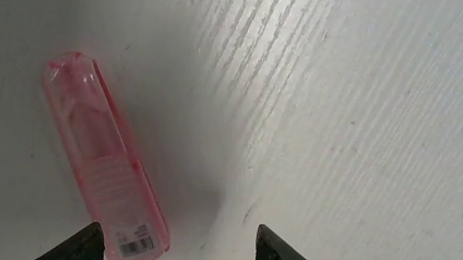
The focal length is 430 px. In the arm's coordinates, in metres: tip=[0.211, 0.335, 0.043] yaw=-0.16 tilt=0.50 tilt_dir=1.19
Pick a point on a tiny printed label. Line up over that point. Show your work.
Tiny printed label: at (135, 241)
Where the gripper would land: (172, 198)
Gap right in the image ~ -0.015 m
Gap up in the image ~ -0.013 m
Image right, in the arm's axes = (cos(yaw), sin(yaw)) = (cos(-0.16), sin(-0.16)) = (0.987, -0.159)
Image up, in the arm's axes = (-sin(yaw), cos(yaw)) = (0.159, 0.987)
Move = gap right * image right + gap up * image up = -0.015 * (0.987, -0.159) + (-0.013) * (0.159, 0.987) = (-0.017, -0.010) m
Goal = tip + move = (0.211, 0.335) + (-0.017, -0.010) = (0.194, 0.325) m
Length of the move = sqrt((-0.017)**2 + (-0.010)**2) = 0.01972 m
Lined up to begin with (within 0.02 m)? 0.01972 < 0.02, so yes
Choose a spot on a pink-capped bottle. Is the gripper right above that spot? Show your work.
Pink-capped bottle: at (97, 140)
Where the gripper would land: (172, 198)
Gap right in the image ~ -0.026 m
Gap up in the image ~ 0.029 m
Image right, in the arm's axes = (cos(yaw), sin(yaw)) = (cos(-0.16), sin(-0.16)) = (0.987, -0.159)
Image up, in the arm's axes = (-sin(yaw), cos(yaw)) = (0.159, 0.987)
Move = gap right * image right + gap up * image up = -0.026 * (0.987, -0.159) + 0.029 * (0.159, 0.987) = (-0.021, 0.033) m
Goal = tip + move = (0.211, 0.335) + (-0.021, 0.033) = (0.190, 0.368) m
Length of the move = sqrt((-0.021)**2 + 0.033**2) = 0.039 m
Lined up (within 0.02 m)? 0.039 >= 0.02, so no
